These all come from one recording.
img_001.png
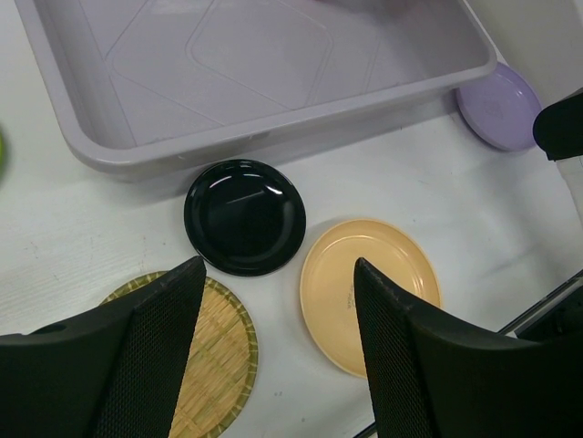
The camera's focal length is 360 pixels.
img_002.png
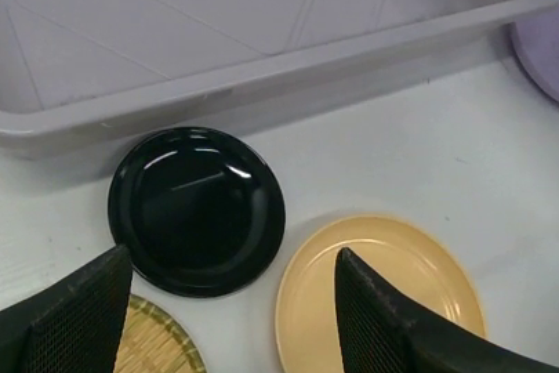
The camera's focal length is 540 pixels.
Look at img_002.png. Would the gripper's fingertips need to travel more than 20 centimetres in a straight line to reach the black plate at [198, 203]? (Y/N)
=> Y
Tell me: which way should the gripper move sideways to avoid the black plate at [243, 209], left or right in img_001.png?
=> Right
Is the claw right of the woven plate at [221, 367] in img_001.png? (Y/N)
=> Y
